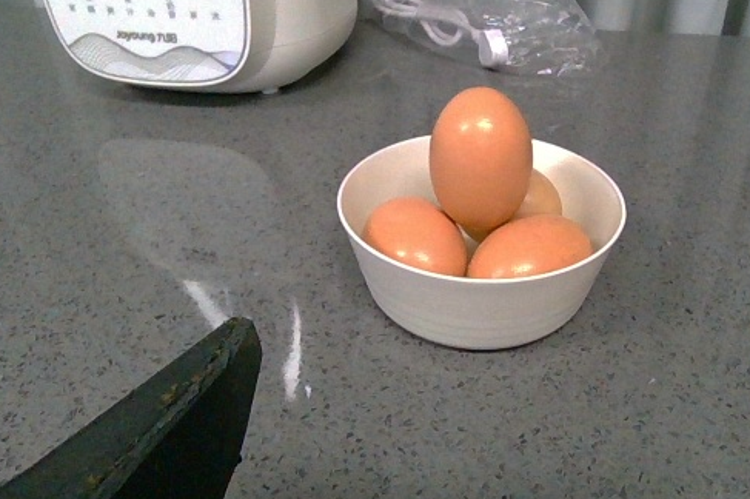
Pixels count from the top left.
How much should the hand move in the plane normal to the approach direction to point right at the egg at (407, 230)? 1.0 inches to the left, 2.4 inches down
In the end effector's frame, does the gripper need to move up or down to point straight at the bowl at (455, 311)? down
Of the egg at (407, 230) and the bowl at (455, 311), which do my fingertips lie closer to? the bowl
